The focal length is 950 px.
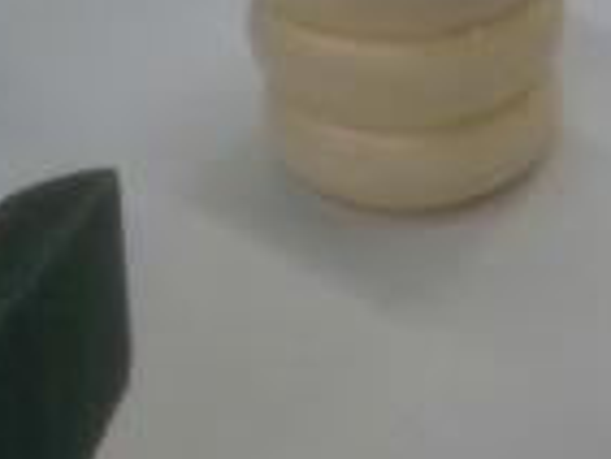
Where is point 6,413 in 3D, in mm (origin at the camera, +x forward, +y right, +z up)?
(66, -20, -12)

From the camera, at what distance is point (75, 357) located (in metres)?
0.08

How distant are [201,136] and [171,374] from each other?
0.366 ft

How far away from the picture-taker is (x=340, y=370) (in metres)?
0.26

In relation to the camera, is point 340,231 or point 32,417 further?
point 340,231

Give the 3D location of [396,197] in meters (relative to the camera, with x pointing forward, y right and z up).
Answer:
(0.297, 0.029, 0.011)

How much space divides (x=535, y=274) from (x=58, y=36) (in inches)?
9.67

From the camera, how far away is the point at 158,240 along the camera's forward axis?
1.007 ft

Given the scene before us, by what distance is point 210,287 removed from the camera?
11.31 inches

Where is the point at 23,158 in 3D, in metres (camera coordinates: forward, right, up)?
(0.349, -0.102, 0.026)

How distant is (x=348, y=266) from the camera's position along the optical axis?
0.29 meters

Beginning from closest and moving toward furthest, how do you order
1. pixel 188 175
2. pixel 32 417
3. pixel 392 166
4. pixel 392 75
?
pixel 32 417 → pixel 392 75 → pixel 392 166 → pixel 188 175

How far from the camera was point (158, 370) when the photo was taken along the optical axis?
0.27 metres

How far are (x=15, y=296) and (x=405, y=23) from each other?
20.4cm

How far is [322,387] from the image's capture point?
0.26m

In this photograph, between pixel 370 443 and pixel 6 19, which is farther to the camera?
pixel 6 19

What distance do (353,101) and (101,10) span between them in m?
0.20

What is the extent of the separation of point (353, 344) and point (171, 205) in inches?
3.49

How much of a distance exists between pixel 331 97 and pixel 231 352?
8.2 centimetres

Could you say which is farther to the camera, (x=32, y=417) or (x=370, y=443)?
(x=370, y=443)

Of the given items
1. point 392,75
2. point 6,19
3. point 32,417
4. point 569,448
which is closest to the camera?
point 32,417

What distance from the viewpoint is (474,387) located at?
24.9 cm

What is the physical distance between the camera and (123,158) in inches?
13.50
